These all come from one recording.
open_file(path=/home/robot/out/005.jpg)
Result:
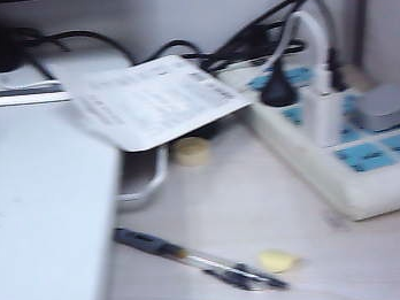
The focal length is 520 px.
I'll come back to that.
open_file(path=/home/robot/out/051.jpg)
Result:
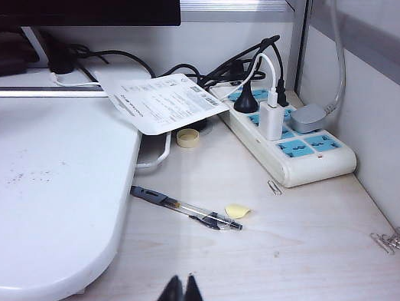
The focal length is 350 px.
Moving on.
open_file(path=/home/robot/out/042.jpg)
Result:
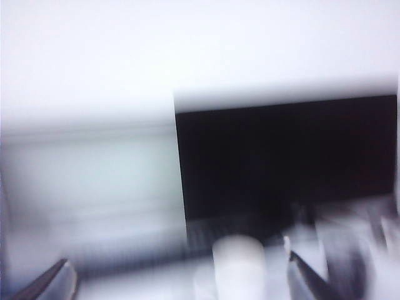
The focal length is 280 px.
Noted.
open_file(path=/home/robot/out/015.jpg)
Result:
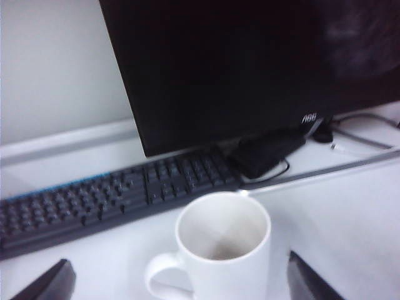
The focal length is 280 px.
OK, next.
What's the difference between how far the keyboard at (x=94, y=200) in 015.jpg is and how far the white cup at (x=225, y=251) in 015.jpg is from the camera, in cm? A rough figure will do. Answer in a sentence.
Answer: The front-to-back separation from the white cup at (x=225, y=251) in 015.jpg back to the keyboard at (x=94, y=200) in 015.jpg is 15 cm.
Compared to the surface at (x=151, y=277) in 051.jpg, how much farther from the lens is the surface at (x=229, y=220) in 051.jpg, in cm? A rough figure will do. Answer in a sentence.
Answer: How much farther the surface at (x=229, y=220) in 051.jpg is than the surface at (x=151, y=277) in 051.jpg from the camera: 6 cm.
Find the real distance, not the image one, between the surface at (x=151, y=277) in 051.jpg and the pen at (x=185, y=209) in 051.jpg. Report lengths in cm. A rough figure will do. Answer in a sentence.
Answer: Measured point to point, the surface at (x=151, y=277) in 051.jpg and the pen at (x=185, y=209) in 051.jpg are 9 cm apart.
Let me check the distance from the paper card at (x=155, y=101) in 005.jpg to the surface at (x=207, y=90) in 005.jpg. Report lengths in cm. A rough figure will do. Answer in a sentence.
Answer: Taking depth into account, the paper card at (x=155, y=101) in 005.jpg and the surface at (x=207, y=90) in 005.jpg are 6 cm apart.
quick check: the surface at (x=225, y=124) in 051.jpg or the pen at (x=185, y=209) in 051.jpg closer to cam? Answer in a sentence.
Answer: Checking the surface at (x=225, y=124) in 051.jpg against the pen at (x=185, y=209) in 051.jpg, the one with less depth is the pen at (x=185, y=209) in 051.jpg.
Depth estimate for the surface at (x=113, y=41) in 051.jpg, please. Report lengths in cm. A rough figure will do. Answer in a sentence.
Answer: The distance from the camera to the surface at (x=113, y=41) in 051.jpg is 61 cm.
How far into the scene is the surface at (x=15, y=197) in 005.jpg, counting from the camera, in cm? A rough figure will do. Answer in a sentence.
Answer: The scene depth at the surface at (x=15, y=197) in 005.jpg is 35 cm.
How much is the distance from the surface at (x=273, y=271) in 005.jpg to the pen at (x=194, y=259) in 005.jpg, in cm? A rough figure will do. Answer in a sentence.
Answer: The real-world distance between the surface at (x=273, y=271) in 005.jpg and the pen at (x=194, y=259) in 005.jpg is approximately 5 cm.
